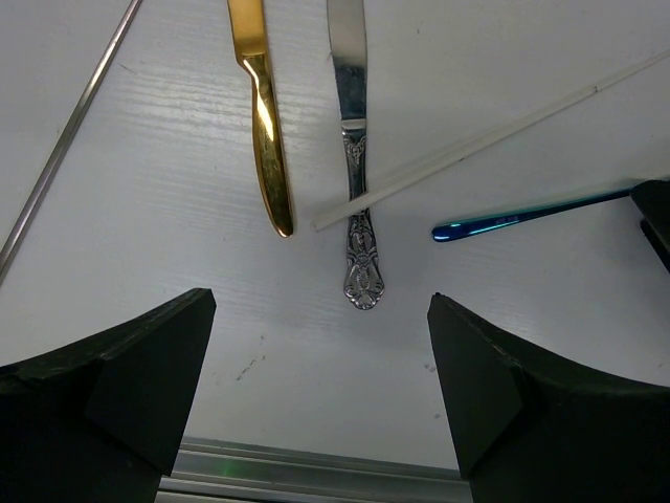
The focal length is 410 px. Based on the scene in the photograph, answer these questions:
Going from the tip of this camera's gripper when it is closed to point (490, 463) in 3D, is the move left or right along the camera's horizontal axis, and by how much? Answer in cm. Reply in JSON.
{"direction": "right", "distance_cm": 4.1}

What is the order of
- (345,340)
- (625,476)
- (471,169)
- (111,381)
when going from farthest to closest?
(345,340) → (471,169) → (111,381) → (625,476)

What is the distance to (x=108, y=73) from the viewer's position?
0.233m

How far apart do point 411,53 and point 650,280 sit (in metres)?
0.216

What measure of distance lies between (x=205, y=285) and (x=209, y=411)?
0.319ft

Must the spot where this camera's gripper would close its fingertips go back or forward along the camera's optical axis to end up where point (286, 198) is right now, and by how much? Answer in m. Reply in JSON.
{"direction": "forward", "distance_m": 0.101}

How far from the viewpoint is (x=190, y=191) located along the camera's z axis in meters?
0.252

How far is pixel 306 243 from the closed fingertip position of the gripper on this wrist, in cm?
11.6

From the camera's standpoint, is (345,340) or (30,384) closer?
(30,384)

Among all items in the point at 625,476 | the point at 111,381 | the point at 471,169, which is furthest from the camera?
the point at 471,169

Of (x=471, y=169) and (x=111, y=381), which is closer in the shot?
(x=111, y=381)

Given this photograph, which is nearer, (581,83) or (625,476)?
(625,476)

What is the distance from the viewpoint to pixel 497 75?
23.6cm

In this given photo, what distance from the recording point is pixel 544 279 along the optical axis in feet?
0.888

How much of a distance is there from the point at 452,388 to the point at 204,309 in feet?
0.278

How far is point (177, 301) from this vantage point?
5.01 inches

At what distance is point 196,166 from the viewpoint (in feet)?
0.815

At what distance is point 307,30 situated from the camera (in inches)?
8.99

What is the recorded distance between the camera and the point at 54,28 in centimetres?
22.7

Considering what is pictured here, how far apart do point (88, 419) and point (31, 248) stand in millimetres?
240

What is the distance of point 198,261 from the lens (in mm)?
265

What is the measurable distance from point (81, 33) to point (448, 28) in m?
0.206

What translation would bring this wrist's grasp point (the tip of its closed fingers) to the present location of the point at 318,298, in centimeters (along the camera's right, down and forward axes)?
(-0.5, 1.2, 12.4)

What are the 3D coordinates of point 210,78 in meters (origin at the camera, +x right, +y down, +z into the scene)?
(-0.071, -0.102, 0.235)

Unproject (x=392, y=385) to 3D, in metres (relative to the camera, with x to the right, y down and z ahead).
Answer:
(0.041, 0.092, 0.292)

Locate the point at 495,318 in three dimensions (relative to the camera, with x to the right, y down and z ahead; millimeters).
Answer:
(109, 43, 278)

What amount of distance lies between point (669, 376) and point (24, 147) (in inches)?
17.91
